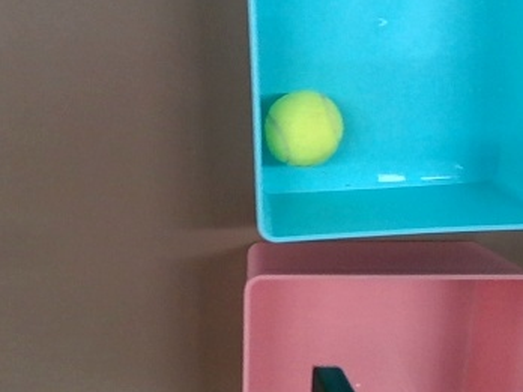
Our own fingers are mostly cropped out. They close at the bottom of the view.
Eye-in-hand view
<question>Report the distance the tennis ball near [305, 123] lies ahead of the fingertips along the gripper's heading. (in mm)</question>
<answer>~326 millimetres.</answer>
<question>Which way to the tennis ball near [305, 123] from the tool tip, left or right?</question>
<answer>Right.</answer>
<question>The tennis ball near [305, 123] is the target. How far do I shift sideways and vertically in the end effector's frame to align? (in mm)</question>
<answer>114 millimetres to the right / 59 millimetres up.</answer>
